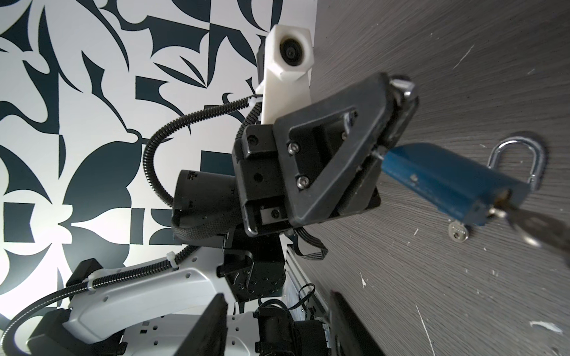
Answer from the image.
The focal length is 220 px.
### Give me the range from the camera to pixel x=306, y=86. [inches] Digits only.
7.1

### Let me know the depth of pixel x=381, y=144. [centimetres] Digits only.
10.3

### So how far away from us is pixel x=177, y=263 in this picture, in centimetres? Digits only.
25.4

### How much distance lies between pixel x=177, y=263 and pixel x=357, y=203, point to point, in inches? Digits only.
8.6

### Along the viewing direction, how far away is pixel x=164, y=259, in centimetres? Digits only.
26.6

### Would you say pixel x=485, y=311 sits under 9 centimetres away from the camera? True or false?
False

